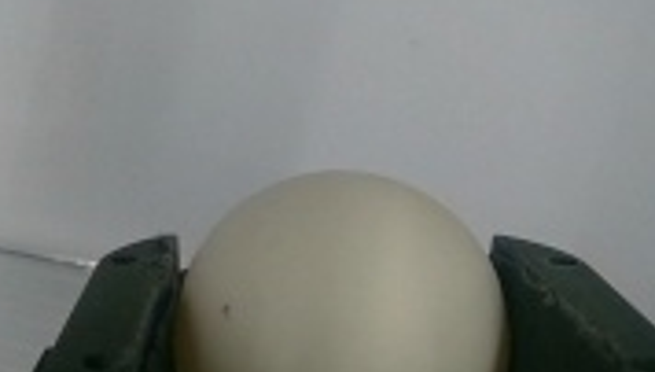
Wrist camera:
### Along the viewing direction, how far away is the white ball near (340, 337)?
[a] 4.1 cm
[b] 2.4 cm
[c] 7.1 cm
[c] 7.1 cm

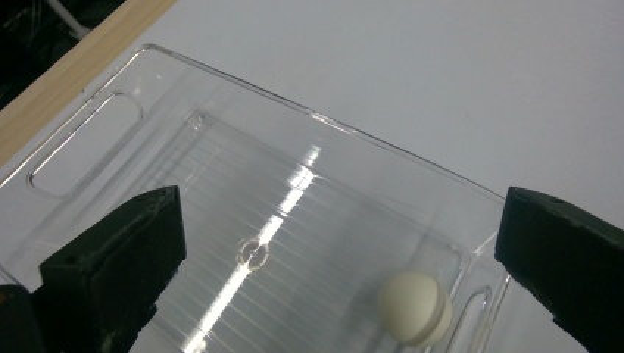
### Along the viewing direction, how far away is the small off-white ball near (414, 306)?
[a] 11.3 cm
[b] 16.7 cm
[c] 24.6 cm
[b] 16.7 cm

